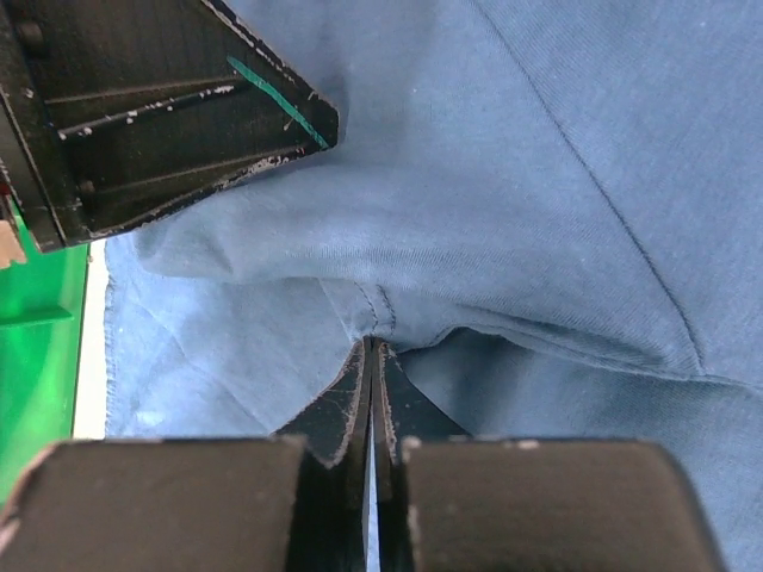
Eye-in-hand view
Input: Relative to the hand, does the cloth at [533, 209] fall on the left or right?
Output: Right
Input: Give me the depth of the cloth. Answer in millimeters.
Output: About 107 millimetres
